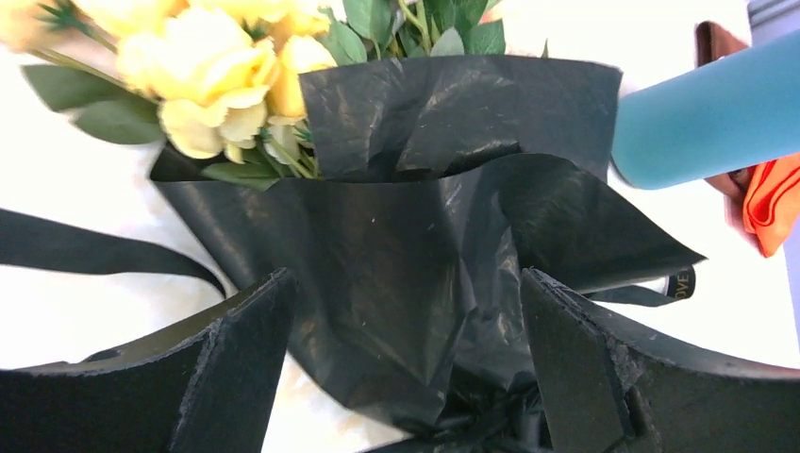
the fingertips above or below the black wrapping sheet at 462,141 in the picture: below
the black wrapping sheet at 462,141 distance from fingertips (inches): 3.2
